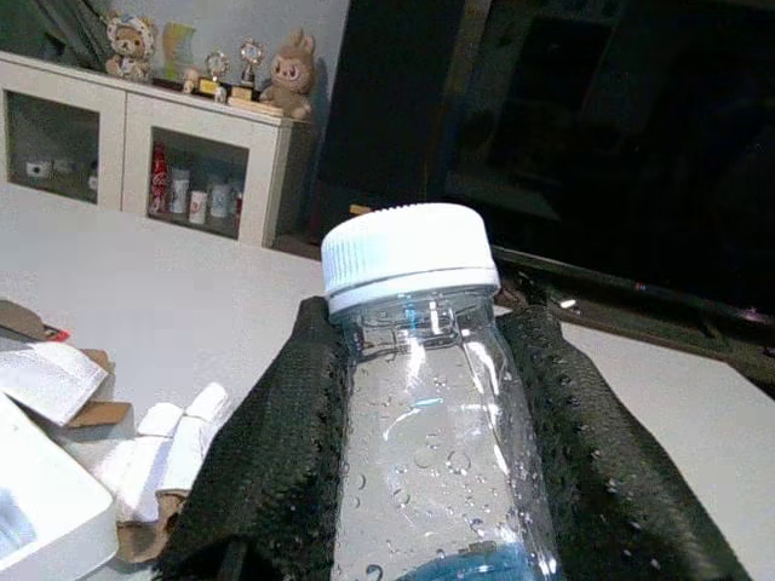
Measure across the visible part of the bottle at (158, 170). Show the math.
Actual size ≈ 15.8 cm
Endpoints: (158, 143), (158, 213)
Apparent size = 213 - 143 = 70 px
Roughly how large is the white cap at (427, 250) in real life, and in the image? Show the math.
Actual size ≈ 3.0 cm
Endpoints: (323, 266), (487, 242)
Apparent size = √((487 - 323)² + (266 - 242)²) = 166 px
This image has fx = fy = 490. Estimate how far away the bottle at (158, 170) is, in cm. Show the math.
Depth = focal length × actual size / apparent size = 490 × 15.8 / 70 = 110.6 cm
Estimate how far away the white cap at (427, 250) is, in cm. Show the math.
Depth = focal length × actual size / apparent size = 490 × 3.0 / 166 = 8.9 cm
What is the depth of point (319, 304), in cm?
9.7
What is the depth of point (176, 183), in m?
1.128
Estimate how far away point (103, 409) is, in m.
0.329
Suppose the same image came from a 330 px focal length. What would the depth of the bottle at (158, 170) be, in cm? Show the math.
Depth = focal length × actual size / apparent size = 330 × 15.8 / 70 = 74.5 cm
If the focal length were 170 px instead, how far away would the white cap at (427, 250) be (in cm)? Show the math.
Depth = focal length × actual size / apparent size = 170 × 3.0 / 166 = 3.1 cm
